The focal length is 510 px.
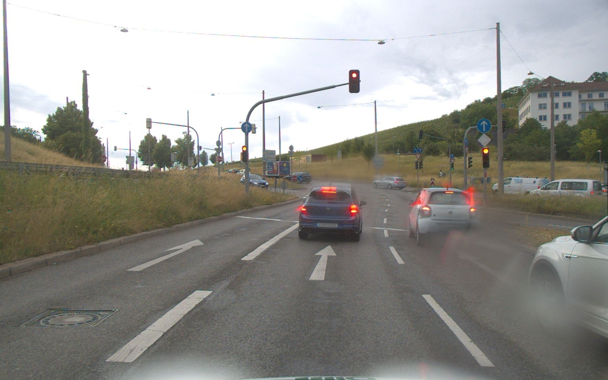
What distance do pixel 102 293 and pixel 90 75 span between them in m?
55.0

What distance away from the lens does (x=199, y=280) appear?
8021 mm

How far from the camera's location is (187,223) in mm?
16906

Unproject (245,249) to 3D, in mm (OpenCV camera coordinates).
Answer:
(-1507, 1420, 12212)

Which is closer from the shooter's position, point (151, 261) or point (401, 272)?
point (401, 272)

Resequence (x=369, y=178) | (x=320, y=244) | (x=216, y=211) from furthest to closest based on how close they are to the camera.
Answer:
(x=369, y=178) → (x=216, y=211) → (x=320, y=244)

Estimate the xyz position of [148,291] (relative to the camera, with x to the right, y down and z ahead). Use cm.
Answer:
(-231, 144, 736)

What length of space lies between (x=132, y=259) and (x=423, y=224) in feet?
24.0

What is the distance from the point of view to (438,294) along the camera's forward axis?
736 centimetres

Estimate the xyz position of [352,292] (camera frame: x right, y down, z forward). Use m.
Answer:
(0.63, 1.45, 7.37)

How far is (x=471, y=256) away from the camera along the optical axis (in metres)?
11.6

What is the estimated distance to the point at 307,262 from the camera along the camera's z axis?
10.3 meters

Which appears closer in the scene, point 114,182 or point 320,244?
point 320,244

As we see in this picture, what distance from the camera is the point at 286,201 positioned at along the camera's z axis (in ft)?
108

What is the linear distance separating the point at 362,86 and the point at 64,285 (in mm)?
19224

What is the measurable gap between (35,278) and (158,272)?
1.86 m

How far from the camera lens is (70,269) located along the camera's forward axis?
8.96 meters

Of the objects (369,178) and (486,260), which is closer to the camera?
(486,260)

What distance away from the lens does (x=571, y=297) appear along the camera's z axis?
509 cm

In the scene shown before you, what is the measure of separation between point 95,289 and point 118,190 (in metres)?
7.49

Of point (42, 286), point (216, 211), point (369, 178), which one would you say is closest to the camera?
point (42, 286)

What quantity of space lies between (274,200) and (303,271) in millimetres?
20133

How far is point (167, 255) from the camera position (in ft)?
35.4
